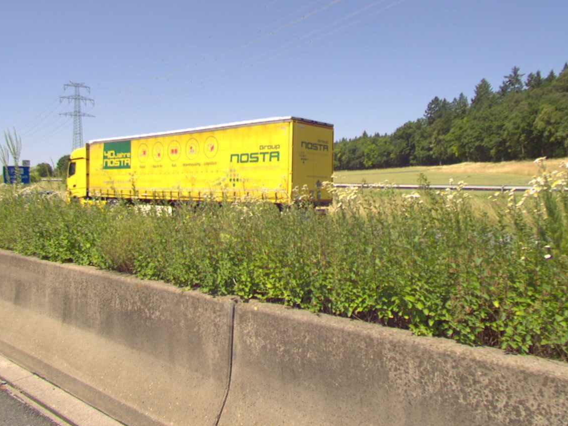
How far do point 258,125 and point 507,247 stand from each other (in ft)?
49.4

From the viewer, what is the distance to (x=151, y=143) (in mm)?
22022

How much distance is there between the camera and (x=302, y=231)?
3710 millimetres

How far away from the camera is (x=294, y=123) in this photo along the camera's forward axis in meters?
16.8

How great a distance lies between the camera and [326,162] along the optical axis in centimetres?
1598

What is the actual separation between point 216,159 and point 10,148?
12101mm

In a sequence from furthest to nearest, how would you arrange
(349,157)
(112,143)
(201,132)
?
(112,143) > (201,132) > (349,157)

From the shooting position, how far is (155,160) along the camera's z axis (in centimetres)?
2185

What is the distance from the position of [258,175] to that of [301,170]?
6.40ft

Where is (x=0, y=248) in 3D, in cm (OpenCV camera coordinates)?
(-302, 37, 521)

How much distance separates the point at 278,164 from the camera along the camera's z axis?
1731 cm

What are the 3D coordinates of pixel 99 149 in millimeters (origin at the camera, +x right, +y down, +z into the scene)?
(-9416, -3153, 24939)

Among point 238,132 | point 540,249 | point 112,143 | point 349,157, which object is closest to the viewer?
point 540,249

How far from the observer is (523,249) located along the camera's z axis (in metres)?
3.27

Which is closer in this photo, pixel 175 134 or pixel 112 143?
pixel 175 134

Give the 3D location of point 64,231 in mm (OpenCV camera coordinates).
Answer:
(-1922, 159, 4294)

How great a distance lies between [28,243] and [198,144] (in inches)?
610

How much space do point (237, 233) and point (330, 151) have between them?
1188cm

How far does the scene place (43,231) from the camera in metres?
4.52

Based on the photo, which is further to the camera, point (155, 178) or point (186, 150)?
point (155, 178)

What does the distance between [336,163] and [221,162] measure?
5.31m

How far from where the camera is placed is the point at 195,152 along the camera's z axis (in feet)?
65.9

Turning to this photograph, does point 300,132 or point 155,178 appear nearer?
point 300,132
